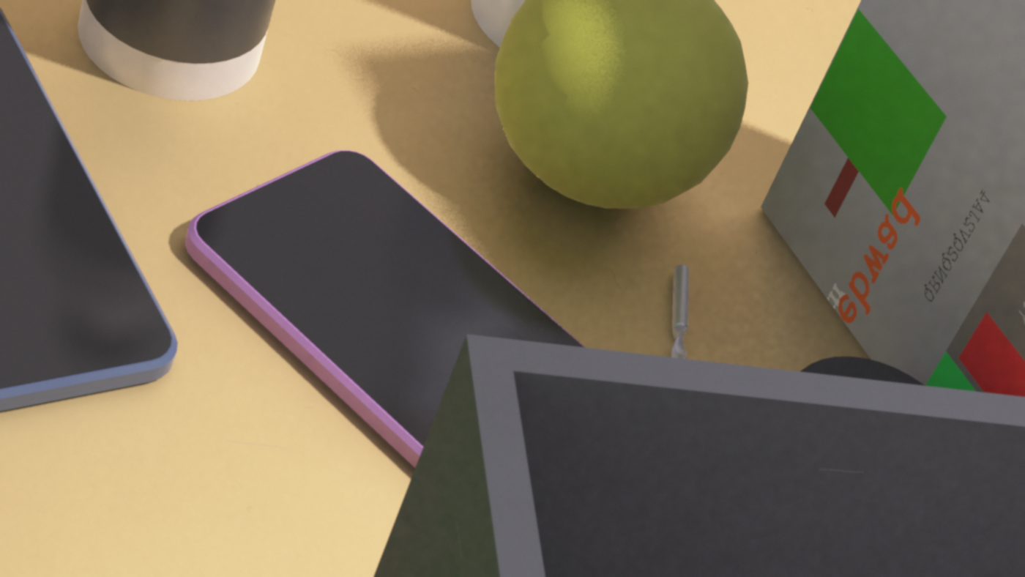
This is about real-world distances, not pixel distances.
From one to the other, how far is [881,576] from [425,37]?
0.923 ft

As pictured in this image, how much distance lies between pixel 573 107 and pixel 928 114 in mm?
104

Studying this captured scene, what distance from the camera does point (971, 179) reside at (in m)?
0.649

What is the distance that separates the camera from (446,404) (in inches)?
19.40

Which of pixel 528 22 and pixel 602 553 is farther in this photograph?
pixel 528 22

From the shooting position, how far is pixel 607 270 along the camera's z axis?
2.282 ft

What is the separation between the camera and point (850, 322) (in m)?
0.706

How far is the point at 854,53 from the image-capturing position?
685 mm

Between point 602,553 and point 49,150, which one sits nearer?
point 602,553

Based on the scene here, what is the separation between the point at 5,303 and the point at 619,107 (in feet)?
0.613

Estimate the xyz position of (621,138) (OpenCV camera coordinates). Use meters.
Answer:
(0.032, -0.044, 0.669)

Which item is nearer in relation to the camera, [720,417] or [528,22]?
[720,417]

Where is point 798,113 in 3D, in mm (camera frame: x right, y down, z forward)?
(99, -61, 781)

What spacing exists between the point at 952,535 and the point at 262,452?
0.185 meters

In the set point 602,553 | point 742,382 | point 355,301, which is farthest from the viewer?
point 355,301

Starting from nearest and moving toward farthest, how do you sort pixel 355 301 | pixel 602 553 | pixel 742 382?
pixel 742 382
pixel 602 553
pixel 355 301

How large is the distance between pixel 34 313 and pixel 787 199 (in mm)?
249

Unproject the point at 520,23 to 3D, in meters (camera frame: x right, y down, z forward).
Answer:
(0.002, -0.081, 0.687)

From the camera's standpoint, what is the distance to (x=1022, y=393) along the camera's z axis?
0.643m

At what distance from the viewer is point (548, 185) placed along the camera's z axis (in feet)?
2.304

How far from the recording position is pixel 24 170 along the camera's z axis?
2.110ft

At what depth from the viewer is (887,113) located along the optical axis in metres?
0.676

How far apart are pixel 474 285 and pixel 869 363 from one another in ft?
0.391
